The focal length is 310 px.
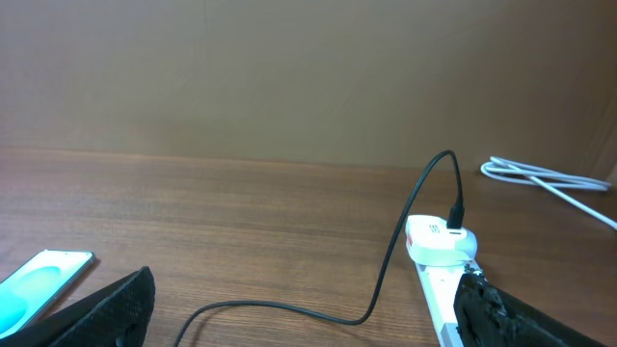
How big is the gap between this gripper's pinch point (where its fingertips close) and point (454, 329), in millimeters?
240

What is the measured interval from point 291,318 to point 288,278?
0.054m

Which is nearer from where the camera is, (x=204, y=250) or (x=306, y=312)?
(x=306, y=312)

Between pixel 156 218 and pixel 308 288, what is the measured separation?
0.253 m

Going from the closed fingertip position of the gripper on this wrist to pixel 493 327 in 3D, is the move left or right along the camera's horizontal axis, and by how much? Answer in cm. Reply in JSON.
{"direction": "right", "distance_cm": 4.7}

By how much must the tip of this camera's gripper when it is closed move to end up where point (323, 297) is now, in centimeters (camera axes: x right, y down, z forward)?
(1.9, 9.7, 23.4)

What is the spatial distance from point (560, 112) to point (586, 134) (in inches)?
2.85

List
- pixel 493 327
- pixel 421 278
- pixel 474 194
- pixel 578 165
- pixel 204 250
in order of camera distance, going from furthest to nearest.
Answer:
pixel 578 165 → pixel 474 194 → pixel 204 250 → pixel 421 278 → pixel 493 327

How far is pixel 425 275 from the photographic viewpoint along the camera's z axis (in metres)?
0.336

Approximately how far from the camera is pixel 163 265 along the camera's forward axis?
1.194 feet

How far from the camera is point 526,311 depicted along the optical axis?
69 millimetres

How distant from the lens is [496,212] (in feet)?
1.618

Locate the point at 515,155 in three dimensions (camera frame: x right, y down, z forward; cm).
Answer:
(41.5, -3.4, 61.2)

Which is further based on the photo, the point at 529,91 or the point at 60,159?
the point at 60,159

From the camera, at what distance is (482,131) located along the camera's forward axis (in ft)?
1.956

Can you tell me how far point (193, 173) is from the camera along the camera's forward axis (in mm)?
583

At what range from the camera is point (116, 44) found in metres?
0.570

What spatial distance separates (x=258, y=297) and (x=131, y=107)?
0.493m

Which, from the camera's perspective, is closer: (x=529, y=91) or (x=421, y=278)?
(x=421, y=278)

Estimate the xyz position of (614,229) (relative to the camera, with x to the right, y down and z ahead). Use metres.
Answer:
(0.456, 0.084, 0.457)

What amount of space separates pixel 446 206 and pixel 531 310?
0.470 metres

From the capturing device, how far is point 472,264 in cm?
34.4

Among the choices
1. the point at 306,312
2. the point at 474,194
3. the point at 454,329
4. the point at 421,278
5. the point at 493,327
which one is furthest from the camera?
the point at 474,194

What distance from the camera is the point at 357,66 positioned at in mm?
560

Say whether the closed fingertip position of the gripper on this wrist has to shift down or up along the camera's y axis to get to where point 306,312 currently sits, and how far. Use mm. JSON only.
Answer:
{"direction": "down", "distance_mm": 104}

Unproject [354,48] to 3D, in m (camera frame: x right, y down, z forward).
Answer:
(0.086, -0.218, 0.547)

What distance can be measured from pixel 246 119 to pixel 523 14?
0.510 m
